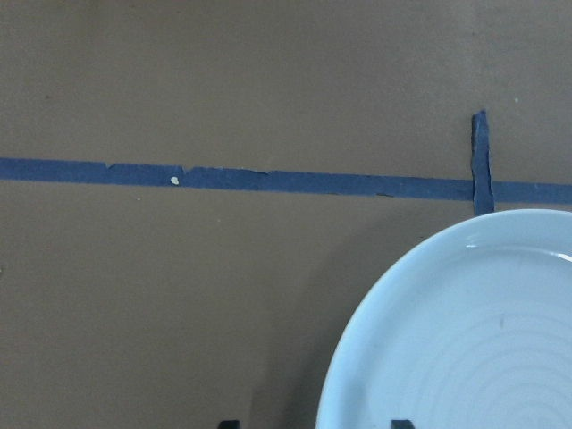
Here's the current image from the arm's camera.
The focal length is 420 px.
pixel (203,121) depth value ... 7in
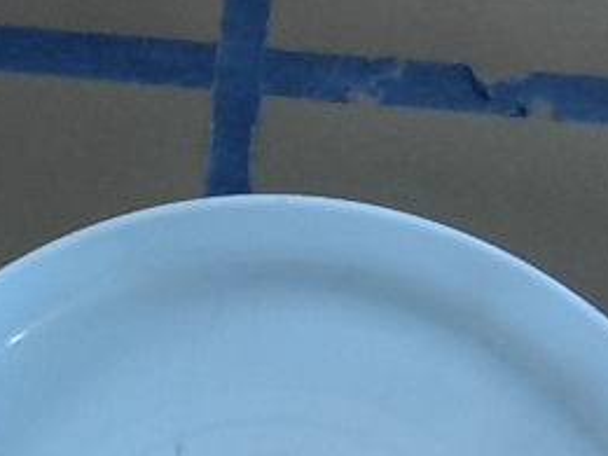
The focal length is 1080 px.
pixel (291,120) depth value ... 9in
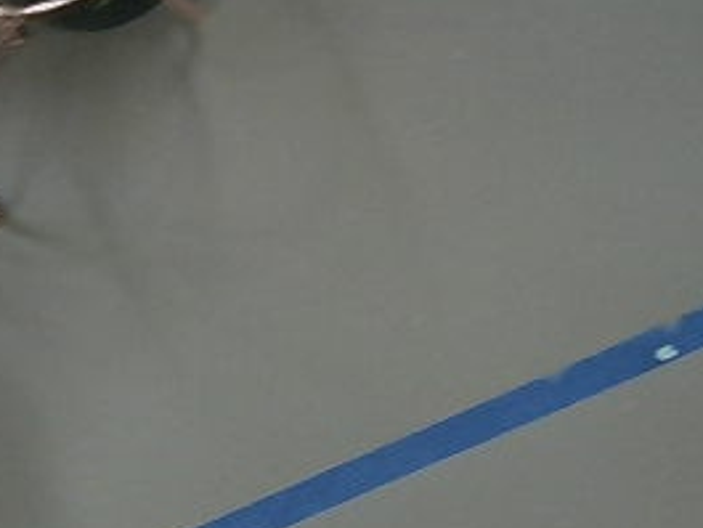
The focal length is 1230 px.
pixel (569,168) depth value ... 13in
